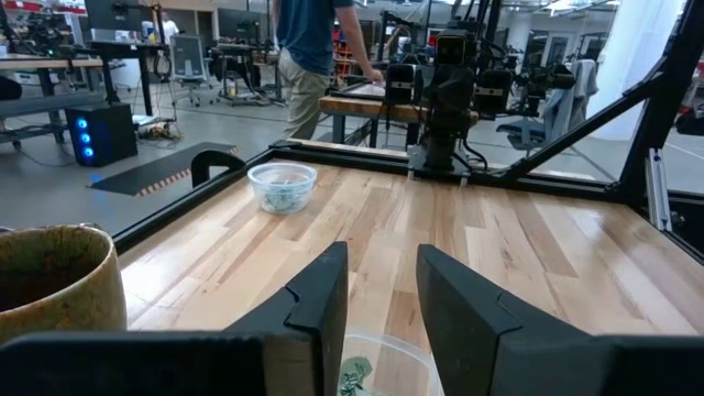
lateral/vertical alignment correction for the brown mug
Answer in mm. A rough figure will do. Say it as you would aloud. Left: one hundred sixty-seven millimetres, down: fifty-six millimetres.
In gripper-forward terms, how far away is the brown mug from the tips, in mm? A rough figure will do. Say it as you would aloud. Sixty-four millimetres.
